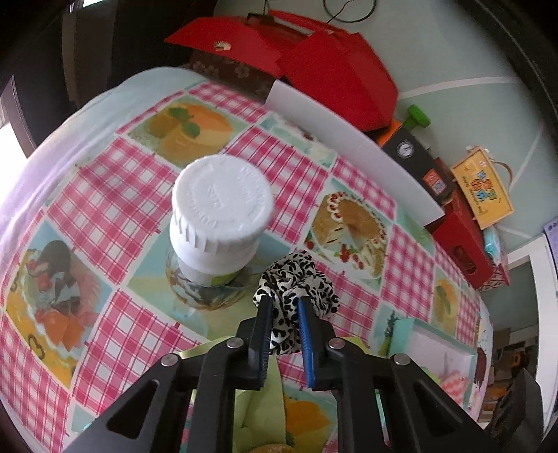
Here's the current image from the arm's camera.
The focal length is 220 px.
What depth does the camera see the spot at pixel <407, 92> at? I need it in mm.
403 millimeters

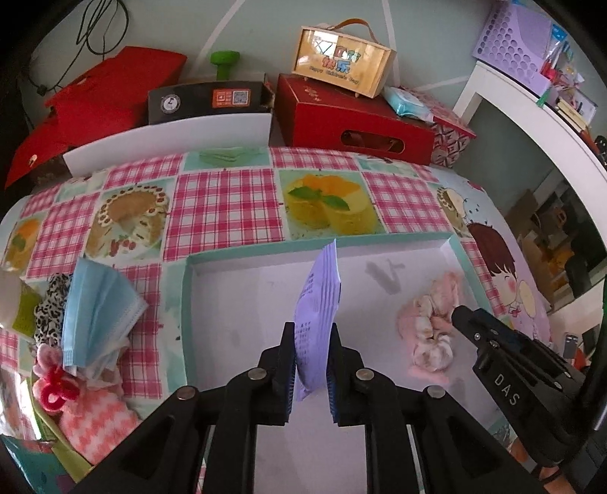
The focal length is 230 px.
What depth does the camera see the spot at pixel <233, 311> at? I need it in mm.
183 millimeters

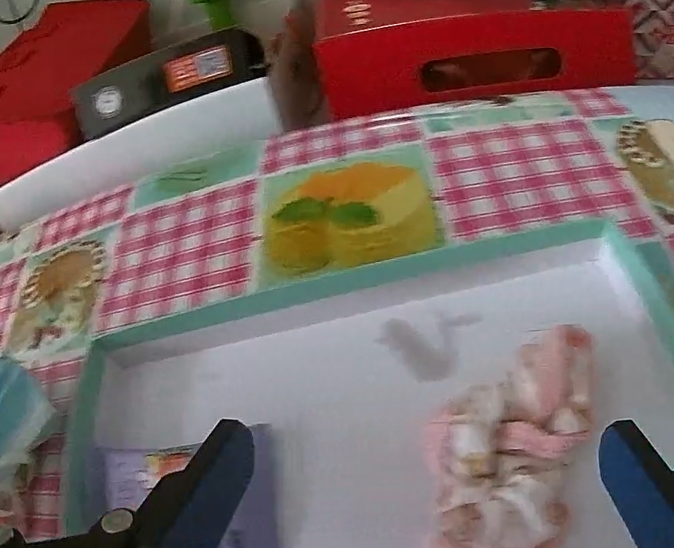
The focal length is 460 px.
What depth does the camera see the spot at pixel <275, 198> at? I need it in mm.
317 millimeters

